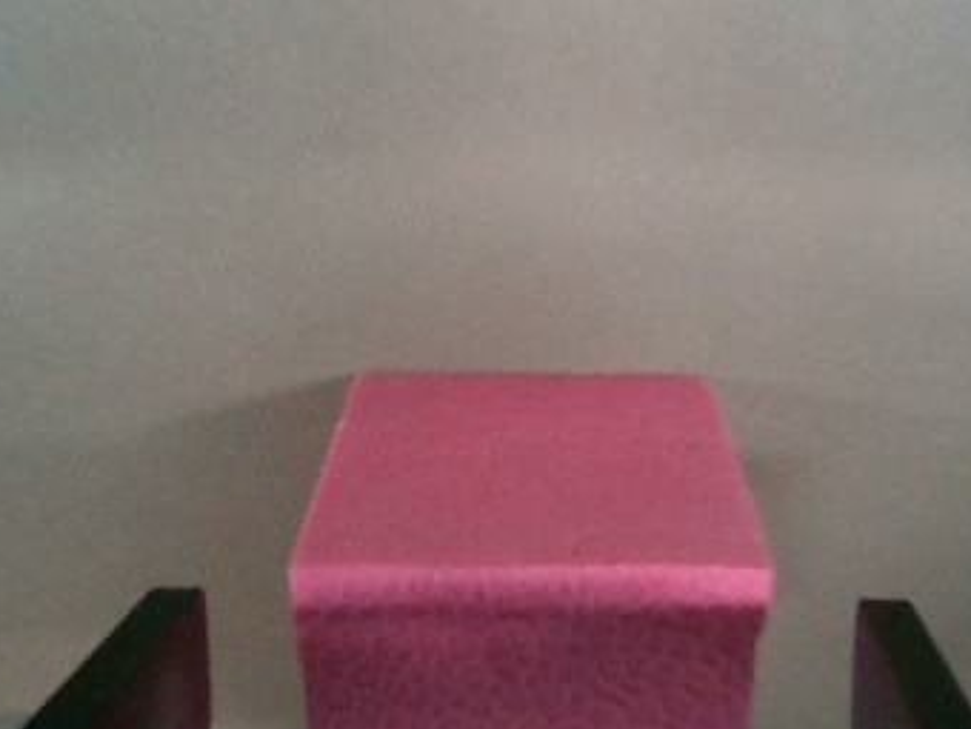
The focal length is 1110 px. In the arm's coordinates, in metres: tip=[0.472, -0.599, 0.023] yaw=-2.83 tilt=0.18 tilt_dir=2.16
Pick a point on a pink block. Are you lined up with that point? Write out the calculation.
Pink block: pixel (532, 567)
Spot straight below the gripper: (533, 656)
Gap right in the picture ≈ 0.001 m
Gap up in the picture ≈ 0.029 m
Picture right, in the arm's axes = (cos(yaw), sin(yaw)) = (cos(-2.83), sin(-2.83)) = (-0.952, -0.307)
Picture up, in the arm's axes = (-sin(yaw), cos(yaw)) = (0.307, -0.952)
Move = gap right × picture right + gap up × picture up = 0.001 × (-0.952, -0.307) + 0.029 × (0.307, -0.952) = (0.008, -0.028) m
New position = tip + move = (0.472, -0.599) + (0.008, -0.028) = (0.480, -0.627) m
Distance to move = √(0.008² + (-0.028)²) = 0.029 m
Lined up (within 0.02 m)? 0.029 ≥ 0.02, so no
